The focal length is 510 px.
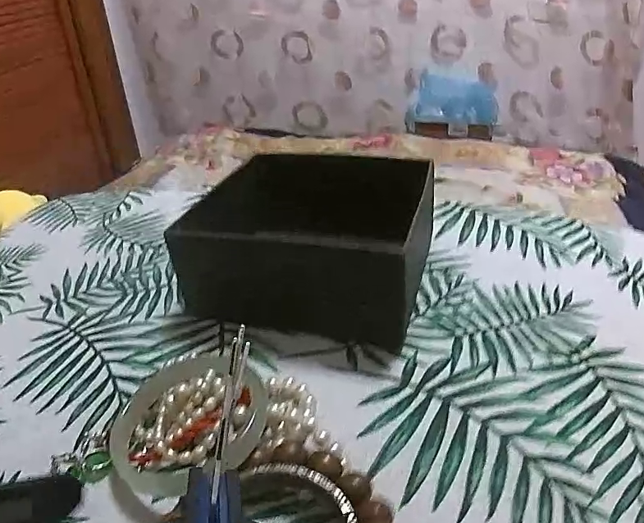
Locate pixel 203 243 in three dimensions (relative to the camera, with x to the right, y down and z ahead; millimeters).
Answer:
(-60, -10, 255)

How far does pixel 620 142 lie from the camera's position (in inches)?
72.25

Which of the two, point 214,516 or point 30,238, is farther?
point 30,238

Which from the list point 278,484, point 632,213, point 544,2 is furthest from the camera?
point 544,2

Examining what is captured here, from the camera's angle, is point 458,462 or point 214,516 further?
point 458,462

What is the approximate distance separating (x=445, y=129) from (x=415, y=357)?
5.903ft

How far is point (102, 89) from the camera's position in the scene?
1.393 metres

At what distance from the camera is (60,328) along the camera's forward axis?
0.958 feet

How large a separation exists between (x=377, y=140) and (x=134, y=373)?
4.356 feet

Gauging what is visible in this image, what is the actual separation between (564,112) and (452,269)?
1.934m

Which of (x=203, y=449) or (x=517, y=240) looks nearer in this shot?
(x=203, y=449)

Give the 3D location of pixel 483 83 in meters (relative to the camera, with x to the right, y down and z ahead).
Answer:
(0.695, -0.758, 1.959)

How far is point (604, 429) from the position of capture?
19.9 cm

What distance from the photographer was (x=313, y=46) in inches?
80.71

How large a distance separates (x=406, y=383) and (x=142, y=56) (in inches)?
95.29

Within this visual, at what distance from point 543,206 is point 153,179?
967 mm

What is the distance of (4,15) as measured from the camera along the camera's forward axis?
0.982 meters

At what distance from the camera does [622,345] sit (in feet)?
0.807

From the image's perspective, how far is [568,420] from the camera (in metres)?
0.205

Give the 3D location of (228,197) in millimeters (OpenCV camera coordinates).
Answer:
(-59, -42, 326)

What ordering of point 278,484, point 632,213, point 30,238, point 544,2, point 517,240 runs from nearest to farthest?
point 278,484 < point 517,240 < point 30,238 < point 632,213 < point 544,2

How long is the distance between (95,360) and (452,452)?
0.644 feet

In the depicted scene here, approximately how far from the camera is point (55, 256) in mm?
384
